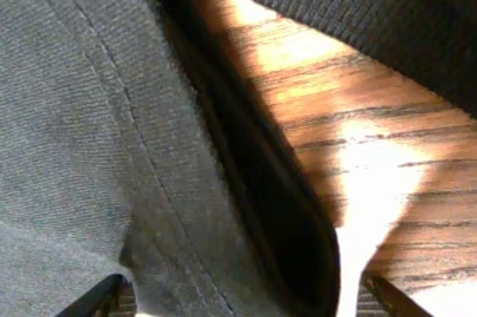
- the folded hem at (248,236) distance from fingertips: 27 mm.
